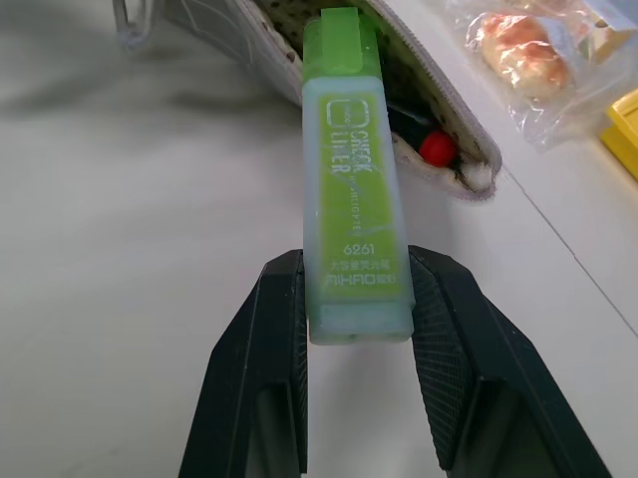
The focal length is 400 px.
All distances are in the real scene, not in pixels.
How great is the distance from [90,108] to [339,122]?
137 millimetres

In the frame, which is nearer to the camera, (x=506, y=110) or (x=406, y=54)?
(x=406, y=54)

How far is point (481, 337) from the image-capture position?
6.2cm

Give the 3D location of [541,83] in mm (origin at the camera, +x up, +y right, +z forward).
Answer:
(132, 192, 329)

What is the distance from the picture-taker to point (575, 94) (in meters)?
0.330

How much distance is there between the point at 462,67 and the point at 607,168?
15.5cm

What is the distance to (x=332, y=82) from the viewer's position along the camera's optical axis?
10.9 cm

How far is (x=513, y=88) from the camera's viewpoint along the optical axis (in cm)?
33.2

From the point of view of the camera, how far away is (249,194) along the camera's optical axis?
0.608 feet

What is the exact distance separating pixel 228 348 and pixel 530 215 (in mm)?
259

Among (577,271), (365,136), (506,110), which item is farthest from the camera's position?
(506,110)

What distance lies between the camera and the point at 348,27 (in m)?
0.119

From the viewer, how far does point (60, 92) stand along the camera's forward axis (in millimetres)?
178

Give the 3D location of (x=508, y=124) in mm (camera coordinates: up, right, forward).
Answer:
(93, 159, 320)

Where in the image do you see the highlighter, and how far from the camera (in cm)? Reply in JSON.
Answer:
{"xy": [352, 180], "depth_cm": 9.4}

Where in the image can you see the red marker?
(437, 147)

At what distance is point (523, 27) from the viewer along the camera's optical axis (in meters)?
0.330

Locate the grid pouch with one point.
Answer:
(249,39)

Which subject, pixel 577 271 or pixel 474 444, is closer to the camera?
pixel 474 444

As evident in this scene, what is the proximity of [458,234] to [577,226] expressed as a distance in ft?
0.387
